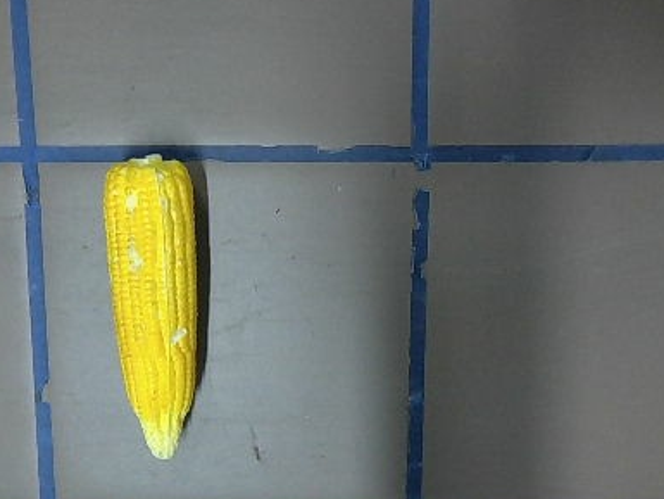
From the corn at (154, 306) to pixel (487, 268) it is 176 millimetres.
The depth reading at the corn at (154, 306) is 396 millimetres.
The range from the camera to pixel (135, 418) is 454 millimetres.
